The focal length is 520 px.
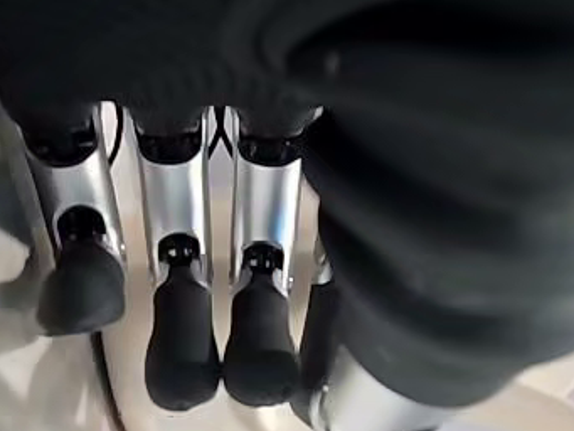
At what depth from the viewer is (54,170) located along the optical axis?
0.11 meters

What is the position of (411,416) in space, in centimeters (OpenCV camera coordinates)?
(2.3, 3.7, 9.4)

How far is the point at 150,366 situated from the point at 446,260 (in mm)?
78

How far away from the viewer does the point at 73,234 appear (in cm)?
12.1

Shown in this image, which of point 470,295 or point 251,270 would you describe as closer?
point 470,295

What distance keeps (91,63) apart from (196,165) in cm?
6.1

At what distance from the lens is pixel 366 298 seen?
7.6 centimetres

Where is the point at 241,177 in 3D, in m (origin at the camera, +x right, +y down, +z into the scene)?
(-0.011, -0.009, 0.131)

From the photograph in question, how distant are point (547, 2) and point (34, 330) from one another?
14.2cm

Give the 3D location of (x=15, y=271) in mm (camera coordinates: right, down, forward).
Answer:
(-72, 14, 133)

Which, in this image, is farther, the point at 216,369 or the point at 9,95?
the point at 216,369

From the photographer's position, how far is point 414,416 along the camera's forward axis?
9.4 cm

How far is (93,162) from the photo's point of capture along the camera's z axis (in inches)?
4.56

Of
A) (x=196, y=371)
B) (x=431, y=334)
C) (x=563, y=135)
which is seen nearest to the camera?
(x=563, y=135)

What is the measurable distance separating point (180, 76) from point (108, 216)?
63 millimetres

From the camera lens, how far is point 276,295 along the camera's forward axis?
0.14m

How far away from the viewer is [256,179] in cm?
12.9

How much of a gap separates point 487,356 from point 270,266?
0.08 meters

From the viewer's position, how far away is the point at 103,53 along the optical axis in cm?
6.9

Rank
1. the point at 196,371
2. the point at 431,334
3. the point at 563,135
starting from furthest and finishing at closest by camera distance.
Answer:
the point at 196,371, the point at 431,334, the point at 563,135

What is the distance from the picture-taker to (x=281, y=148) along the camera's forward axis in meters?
0.12

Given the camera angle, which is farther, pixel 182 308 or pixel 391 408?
pixel 182 308
